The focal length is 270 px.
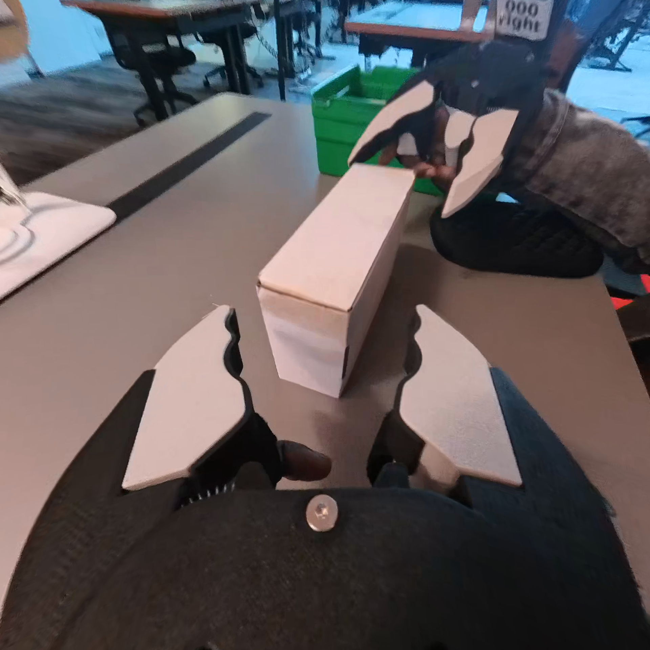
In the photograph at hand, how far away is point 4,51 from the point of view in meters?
0.251

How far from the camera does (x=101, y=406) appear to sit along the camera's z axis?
204 millimetres

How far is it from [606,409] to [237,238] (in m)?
0.385

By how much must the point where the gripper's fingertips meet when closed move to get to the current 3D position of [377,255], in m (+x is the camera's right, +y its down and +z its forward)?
(0.031, -0.030, 0.012)

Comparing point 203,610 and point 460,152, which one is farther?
point 460,152

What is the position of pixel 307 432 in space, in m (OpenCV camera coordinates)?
(-0.013, 0.077, 0.196)

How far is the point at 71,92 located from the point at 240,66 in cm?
197.5

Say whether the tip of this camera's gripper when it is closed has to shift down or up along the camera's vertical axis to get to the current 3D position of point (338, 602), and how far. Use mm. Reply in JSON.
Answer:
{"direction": "down", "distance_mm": 50}

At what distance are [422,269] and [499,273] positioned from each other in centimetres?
8.6

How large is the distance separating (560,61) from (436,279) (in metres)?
1.994

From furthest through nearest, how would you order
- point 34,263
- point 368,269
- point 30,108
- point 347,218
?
point 30,108
point 34,263
point 347,218
point 368,269

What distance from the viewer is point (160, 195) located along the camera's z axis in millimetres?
387

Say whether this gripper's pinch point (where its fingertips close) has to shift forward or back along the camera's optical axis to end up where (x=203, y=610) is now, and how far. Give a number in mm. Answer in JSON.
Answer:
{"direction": "back", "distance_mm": 105}

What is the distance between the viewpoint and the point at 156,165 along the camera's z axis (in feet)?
1.456

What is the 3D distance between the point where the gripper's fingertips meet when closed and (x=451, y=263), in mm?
230

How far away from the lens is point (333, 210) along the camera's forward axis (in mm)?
181

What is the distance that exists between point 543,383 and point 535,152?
21.7cm

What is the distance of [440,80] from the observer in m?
0.230

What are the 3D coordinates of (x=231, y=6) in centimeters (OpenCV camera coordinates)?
(-69.1, -234.1, 200.7)

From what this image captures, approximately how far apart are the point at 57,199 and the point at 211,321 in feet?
1.433

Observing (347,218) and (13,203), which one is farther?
(13,203)

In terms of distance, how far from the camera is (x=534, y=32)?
0.665ft

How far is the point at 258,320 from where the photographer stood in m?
0.256

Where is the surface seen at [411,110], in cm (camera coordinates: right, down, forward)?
(7.3, -18.1, 23.0)

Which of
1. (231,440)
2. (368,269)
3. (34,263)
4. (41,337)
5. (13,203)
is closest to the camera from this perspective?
(231,440)

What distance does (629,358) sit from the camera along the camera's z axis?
23.8cm

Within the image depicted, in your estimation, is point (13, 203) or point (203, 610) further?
point (13, 203)
